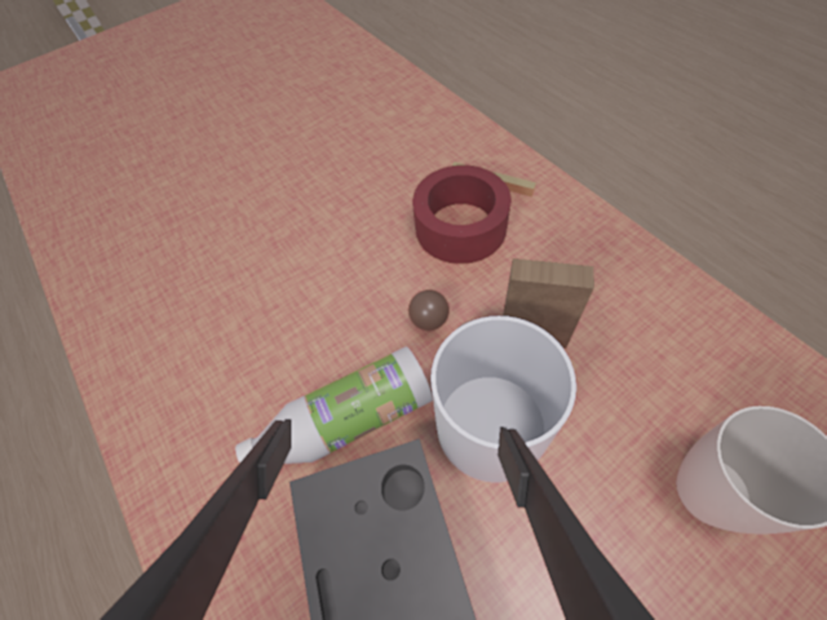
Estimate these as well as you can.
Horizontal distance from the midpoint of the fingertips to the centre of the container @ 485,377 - 10.5 centimeters
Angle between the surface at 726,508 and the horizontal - 88°
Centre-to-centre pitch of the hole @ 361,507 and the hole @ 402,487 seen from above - 3.6 centimeters
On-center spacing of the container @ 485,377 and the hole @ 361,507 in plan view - 13.3 centimeters
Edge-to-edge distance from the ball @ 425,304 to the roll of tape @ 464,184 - 5.7 centimeters
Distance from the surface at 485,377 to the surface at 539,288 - 11.3 centimeters
